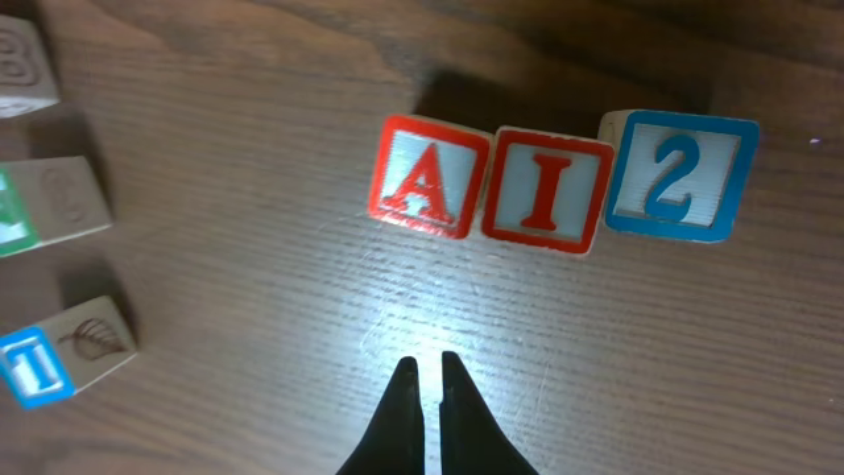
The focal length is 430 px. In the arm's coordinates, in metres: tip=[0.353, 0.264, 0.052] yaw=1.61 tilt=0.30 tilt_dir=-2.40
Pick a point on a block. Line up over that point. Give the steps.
Block: at (687, 152)
Going straight down, the gripper lands at: (452, 299)
Error right in the picture ≈ 0.059 m
Error up in the picture ≈ 0.053 m
Picture right, in the arm's axes = (cos(yaw), sin(yaw)) = (cos(1.61), sin(1.61)) = (-0.039, 0.999)
Picture up, in the arm's axes = (-sin(yaw), cos(yaw)) = (-0.999, -0.039)
Move = error right · picture right + error up · picture up = 0.059 · (-0.039, 0.999) + 0.053 · (-0.999, -0.039) = (-0.055, 0.057) m
New position = tip + move = (0.353, 0.264) + (-0.055, 0.057) = (0.298, 0.321) m
Length of the move = √((-0.055)² + 0.057²) = 0.079 m
Lined up already (within 0.02 m)? 0.079 ≥ 0.02, so no
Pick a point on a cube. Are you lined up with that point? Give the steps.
Cube: at (69, 350)
Going straight down, the gripper lands at: (452, 299)
Error right in the picture ≈ -0.146 m
Error up in the picture ≈ -0.024 m
Picture right, in the arm's axes = (cos(yaw), sin(yaw)) = (cos(1.61), sin(1.61)) = (-0.039, 0.999)
Picture up, in the arm's axes = (-sin(yaw), cos(yaw)) = (-0.999, -0.039)
Move = error right · picture right + error up · picture up = -0.146 · (-0.039, 0.999) + (-0.024) · (-0.999, -0.039) = (0.030, -0.145) m
New position = tip + move = (0.353, 0.264) + (0.030, -0.145) = (0.383, 0.119) m
Length of the move = √(0.030² + (-0.145)²) = 0.148 m
Lined up (within 0.02 m)? 0.148 ≥ 0.02, so no
